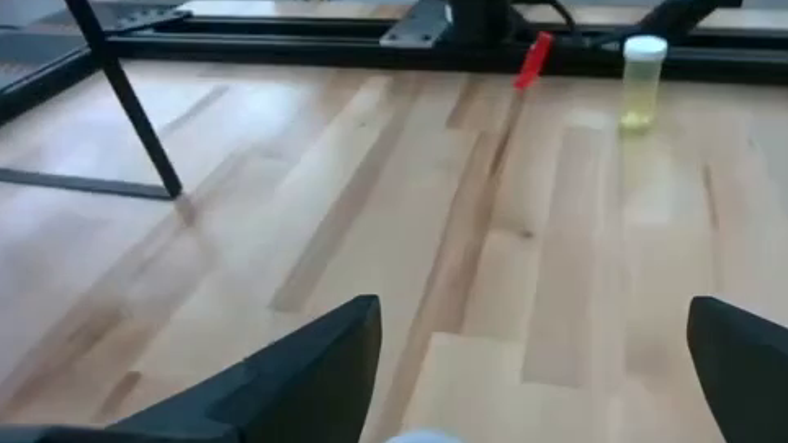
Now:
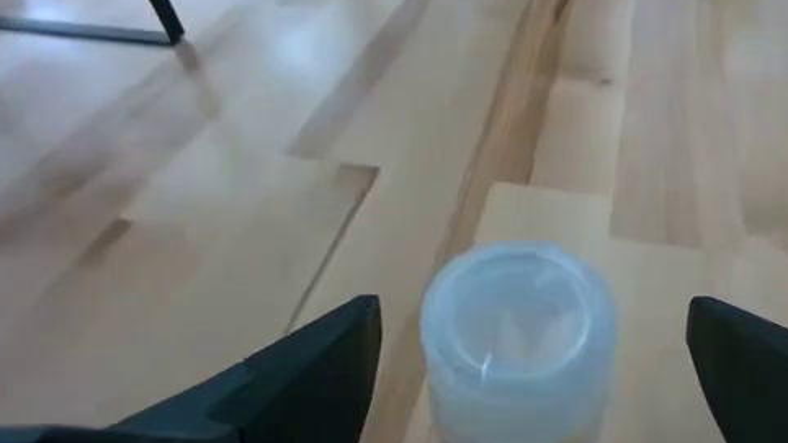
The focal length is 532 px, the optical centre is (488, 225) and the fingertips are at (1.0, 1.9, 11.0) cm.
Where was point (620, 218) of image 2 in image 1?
[530, 364]
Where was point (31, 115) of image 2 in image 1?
[53, 270]
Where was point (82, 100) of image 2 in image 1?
[97, 256]
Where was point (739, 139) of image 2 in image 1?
[628, 289]
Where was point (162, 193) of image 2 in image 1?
[167, 346]
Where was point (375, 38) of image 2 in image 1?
[343, 192]
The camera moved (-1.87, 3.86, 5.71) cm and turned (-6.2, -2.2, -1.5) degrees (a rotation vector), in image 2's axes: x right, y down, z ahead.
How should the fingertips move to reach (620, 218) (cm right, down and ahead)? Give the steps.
Match in image 1: (530, 364)
Lens distortion: small
Without the rotation = (530, 364) rotated by (6.2, 2.2, 1.5) degrees = (547, 306)
Disparity in y = 306 − 218 = 88 px
Pixels from centre = 306 − 225 = 81 px
Depth = (focal length × move down − pixels from centre × move ahead) / disparity = (532 × 3.86 − 81 × 5.71) / 88 = (2053.52 − 462.51) / 88 = 1591.01 / 88 = 18.1 cm
Right of the camera = (x − centre x) × depth / focal length = (620 − 488) × 18.1 / 532 = 4.5 cm
Down from the camera = (y − centre y) × depth / focal length = (218 − 225) × 18.1 / 532 = -0.2 cm
From the fingertips = (right, down, depth) − fingertips = (4.5, -0.2, 18.1) − (1.0, 1.9, 11.0) = (3.5, -2.1, 7.1) cm
Between the fingers? no
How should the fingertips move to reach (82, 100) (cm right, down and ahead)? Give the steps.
Match in image 1: (97, 256)
Lens distortion: small
Without the rotation = (97, 256) rotated by (6.2, 2.2, 1.5) degrees = (127, 189)
Disparity in y = 189 − 100 = 89 px
Pixels from centre = 189 − 225 = -36 px
Depth = (focal length × move down − pixels from centre × move ahead) / disparity = (532 × 3.86 − (-36) × 5.71) / 89 = (2053.52 − (-205.56)) / 89 = 2259.08 / 89 = 25.4 cm
Right of the camera ≈ -19.7 cm
Down from the camera ≈ -6.1 cm
From the fingertips = (right, down, depth) − fingertips = (-19.7, -6.1, 25.4) − (1.0, 1.9, 11.0) = (-20.7, -8.0, 14.4) cm
Between the fingers? no
